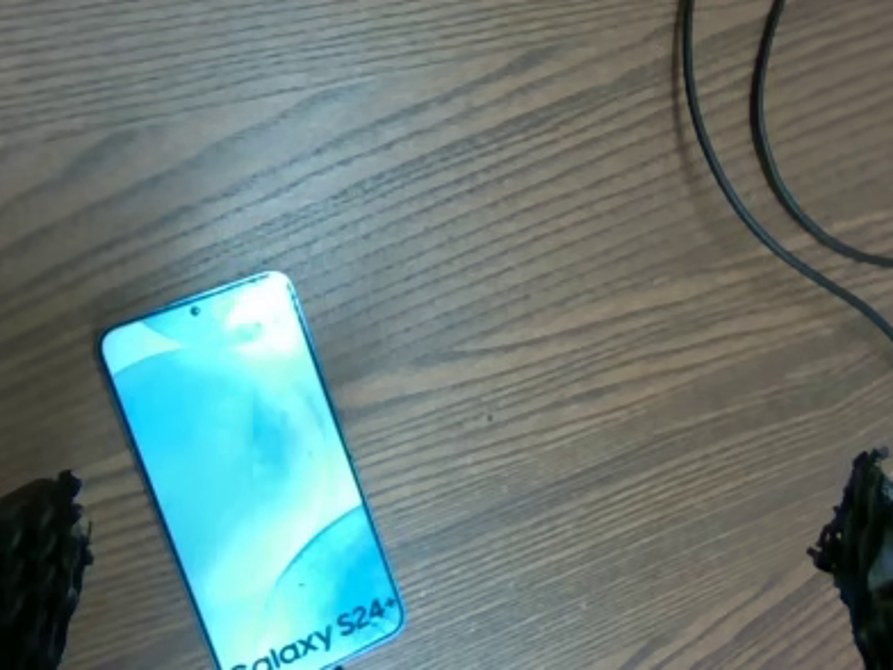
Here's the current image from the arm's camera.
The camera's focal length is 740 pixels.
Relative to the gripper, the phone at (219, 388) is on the left.
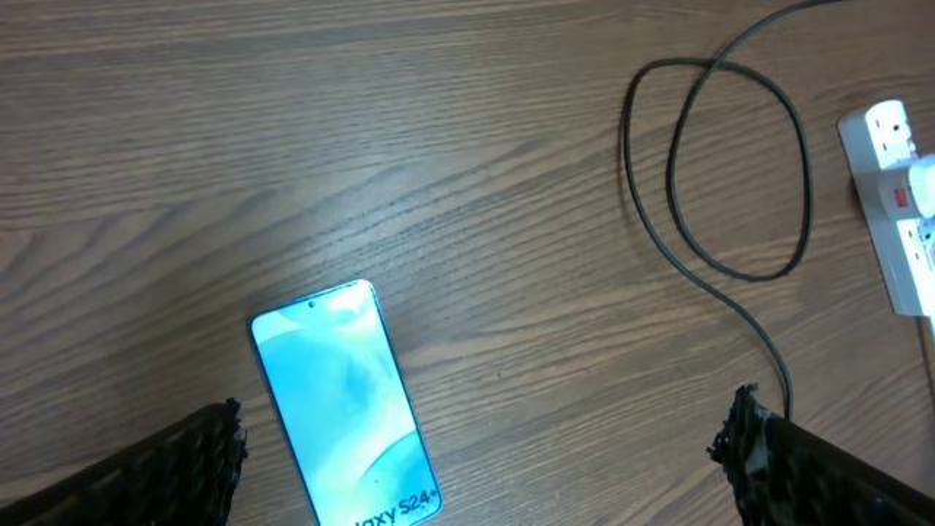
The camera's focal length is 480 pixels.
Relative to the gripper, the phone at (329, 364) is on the left.
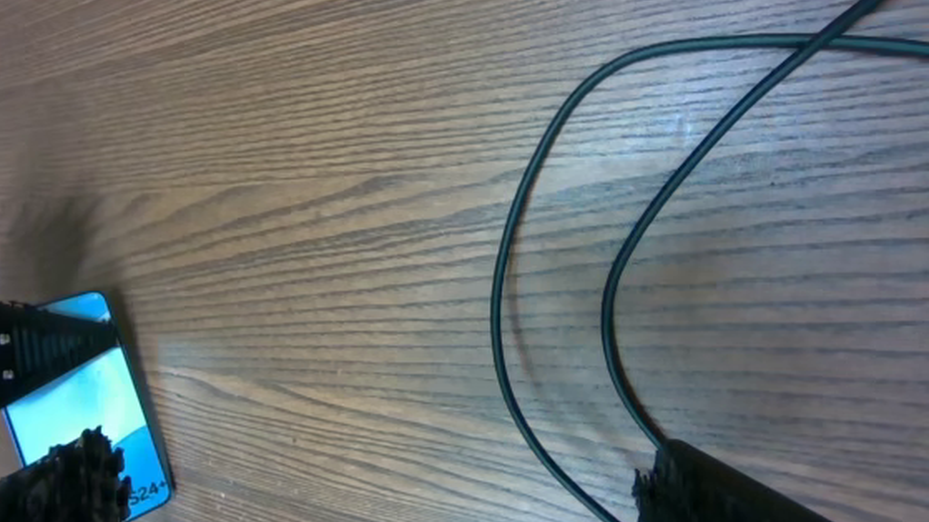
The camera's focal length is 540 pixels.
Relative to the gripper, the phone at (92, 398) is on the left.
